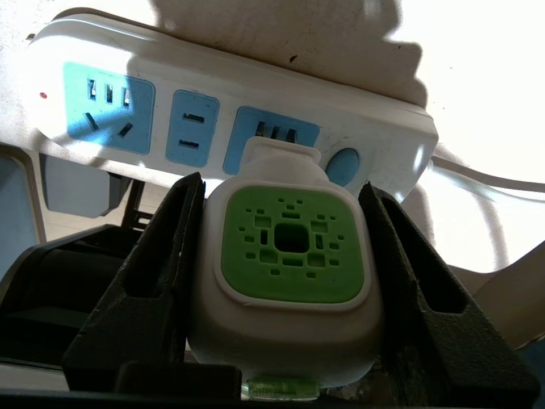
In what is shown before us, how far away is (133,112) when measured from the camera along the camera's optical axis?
147mm

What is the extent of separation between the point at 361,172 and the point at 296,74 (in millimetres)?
52

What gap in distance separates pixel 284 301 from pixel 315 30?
0.403ft

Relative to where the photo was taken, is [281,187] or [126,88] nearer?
[281,187]

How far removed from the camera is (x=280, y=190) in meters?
0.092

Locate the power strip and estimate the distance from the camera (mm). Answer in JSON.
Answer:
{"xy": [204, 107], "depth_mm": 147}

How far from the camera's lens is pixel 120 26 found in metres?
0.143

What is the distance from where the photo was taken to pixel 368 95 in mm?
165

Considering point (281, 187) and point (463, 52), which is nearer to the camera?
point (281, 187)

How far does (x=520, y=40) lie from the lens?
157 millimetres

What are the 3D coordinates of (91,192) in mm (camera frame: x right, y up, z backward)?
(-424, 29, -834)

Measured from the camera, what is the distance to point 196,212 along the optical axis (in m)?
0.096

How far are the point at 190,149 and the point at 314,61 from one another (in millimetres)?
67

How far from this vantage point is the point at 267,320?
0.074 m

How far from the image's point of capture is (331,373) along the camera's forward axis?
7.7 centimetres

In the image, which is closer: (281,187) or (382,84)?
(281,187)

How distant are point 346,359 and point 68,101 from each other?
0.459ft

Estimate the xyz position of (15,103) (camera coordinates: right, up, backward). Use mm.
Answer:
(-128, 51, -175)
